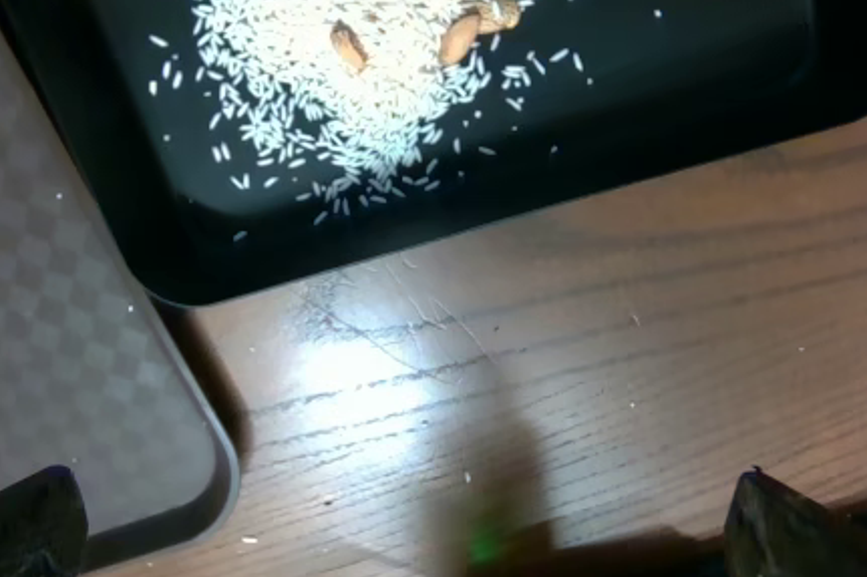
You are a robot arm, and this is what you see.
the black tray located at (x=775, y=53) vertical misalignment, end effector frame	2.0 in up
end effector to the black tray axial	7.2 in
the black tray left-right relation to gripper	right
